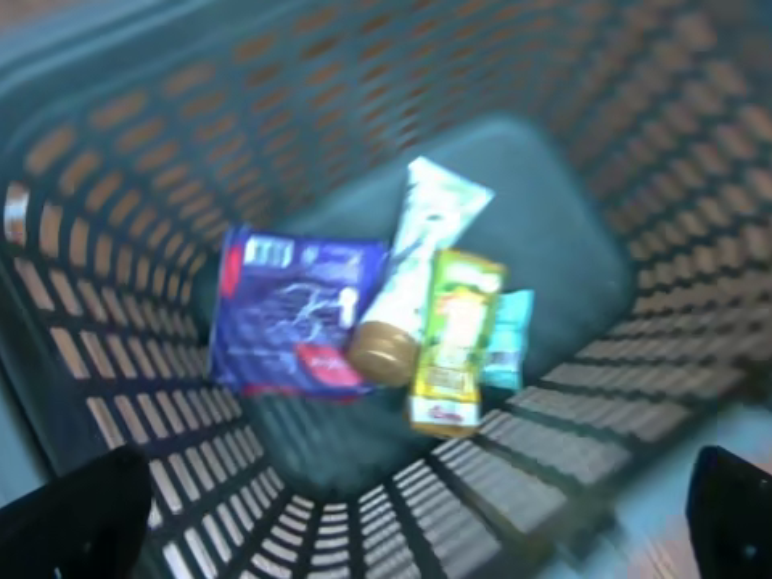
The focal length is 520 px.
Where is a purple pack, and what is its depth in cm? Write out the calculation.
Location: (299, 282)
Edges: (288, 393), (305, 236)
Apparent span = √((305 - 288)² + (393 - 236)²) = 158 px
True span ≈ 11.7 cm
Depth = focal length × true span / apparent span = 520 × 11.7 / 158 = 38.5 cm
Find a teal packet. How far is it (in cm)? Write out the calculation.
Location: (507, 346)
Edges: (500, 386), (513, 292)
Apparent span = √((513 - 500)² + (386 - 292)²) = 95 px
True span ≈ 7.9 cm
Depth = focal length × true span / apparent span = 520 × 7.9 / 95 = 43.2 cm
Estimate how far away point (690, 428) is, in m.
0.223
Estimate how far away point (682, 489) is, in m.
0.197
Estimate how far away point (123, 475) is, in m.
0.087
